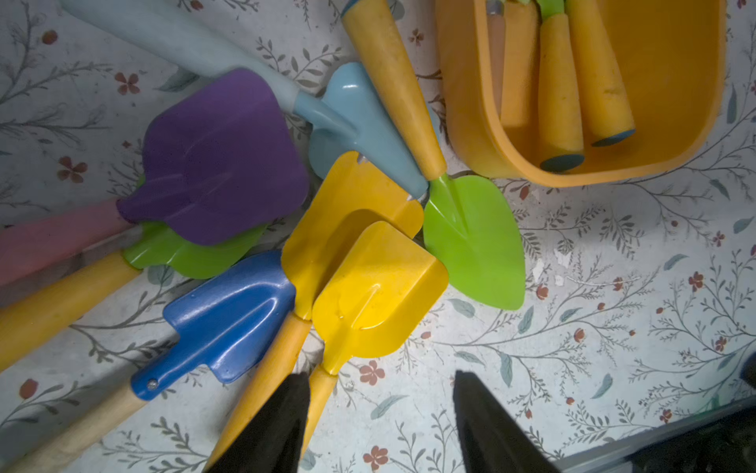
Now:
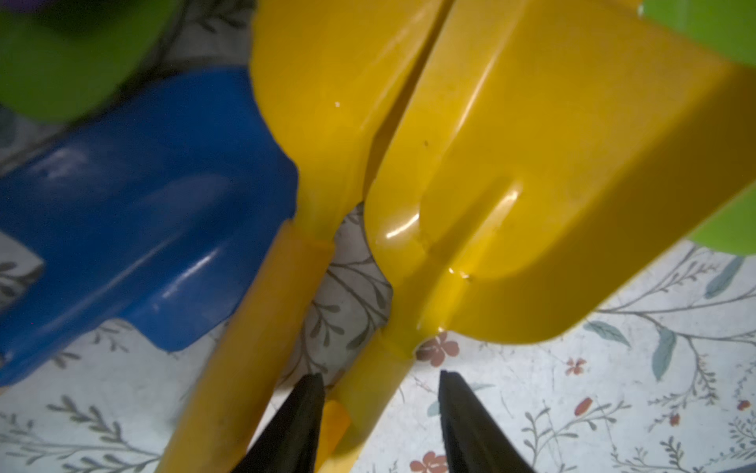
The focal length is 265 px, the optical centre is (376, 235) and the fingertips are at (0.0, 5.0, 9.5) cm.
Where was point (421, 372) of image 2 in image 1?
[364, 389]
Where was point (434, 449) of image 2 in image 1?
[377, 444]
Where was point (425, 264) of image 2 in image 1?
[341, 325]
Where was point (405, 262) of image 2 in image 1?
[331, 326]
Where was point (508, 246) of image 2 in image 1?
[377, 313]
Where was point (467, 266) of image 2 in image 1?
[359, 324]
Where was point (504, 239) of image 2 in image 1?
[375, 310]
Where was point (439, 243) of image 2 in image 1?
[347, 315]
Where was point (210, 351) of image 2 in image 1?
[245, 383]
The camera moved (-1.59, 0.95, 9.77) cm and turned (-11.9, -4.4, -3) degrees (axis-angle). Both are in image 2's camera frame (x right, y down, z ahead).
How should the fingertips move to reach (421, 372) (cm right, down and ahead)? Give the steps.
Match in image 1: (364, 389)
Lens distortion: small, but non-square pixels can throw off triangulation
Depth by eye ≈ 10.7 cm
Right of the camera ≈ 1.8 cm
Down from the camera ≈ 5.2 cm
From the fingertips = (right, down, depth) - fingertips = (1.8, 5.2, 10.7) - (0.0, 5.0, 9.5) = (1.8, 0.2, 1.2) cm
Between the fingers? maybe
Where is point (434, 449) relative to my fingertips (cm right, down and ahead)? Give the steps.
Match in image 1: (377, 444)
Lens distortion: small
Corrected for the turn = (377, 444) rotated by (11.9, 4.4, 3) degrees = (388, 367)
Shift in y = 367 - 449 = -82 px
Pixels from centre = 367 - 235 = 132 px
Depth = (focal length · move down - pixels from centre · move ahead) / shift = (265 · 0.95 - 132 · 9.77) / (-82) = (251.75 - 1289.64) / (-82) = -1037.89 / (-82) = 12.7 cm
Right of the camera ≈ 2.8 cm
Down from the camera ≈ 9.6 cm
From the fingertips = (right, down, depth) - fingertips = (2.8, 9.6, 12.7) - (0.0, 5.0, 9.5) = (2.8, 4.6, 3.2) cm
Between the fingers? no
